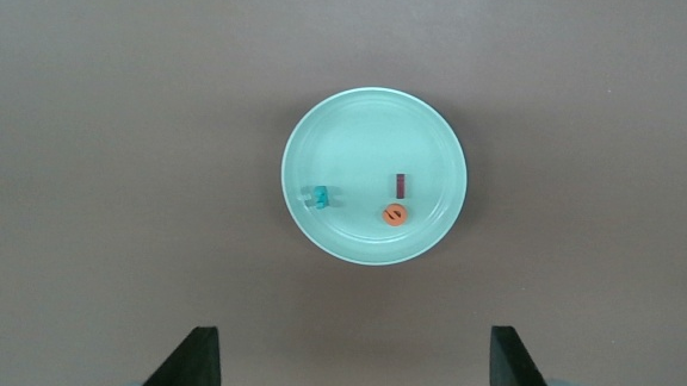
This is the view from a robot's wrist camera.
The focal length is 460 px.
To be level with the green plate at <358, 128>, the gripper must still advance 13.5 inches.
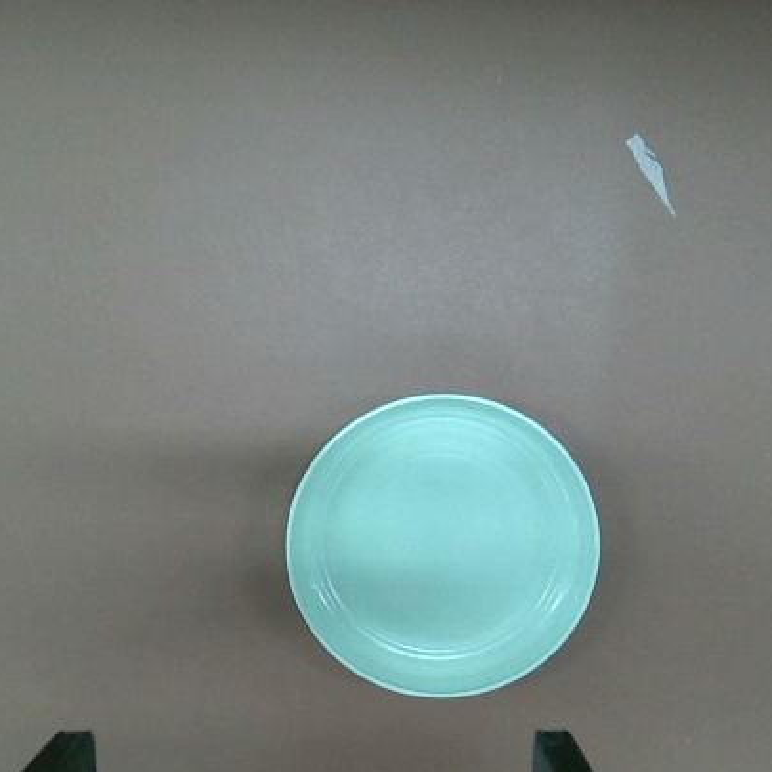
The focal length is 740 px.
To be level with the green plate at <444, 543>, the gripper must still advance 12.7 inches.
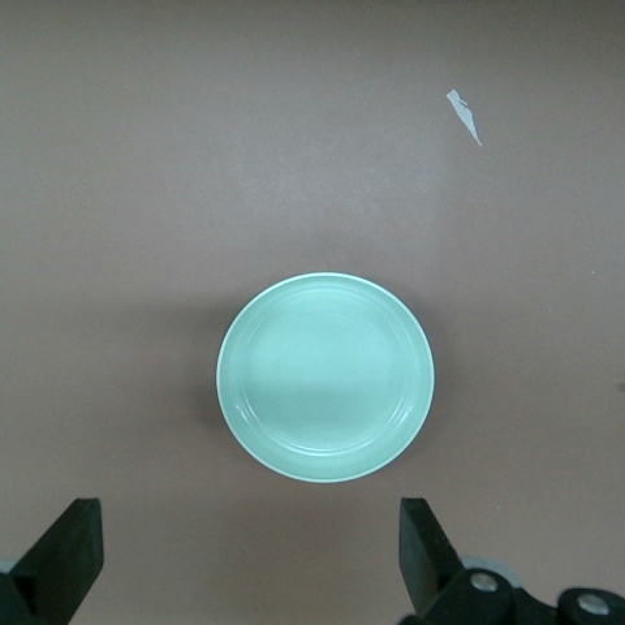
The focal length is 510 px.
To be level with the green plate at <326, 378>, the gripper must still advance 12.4 inches.
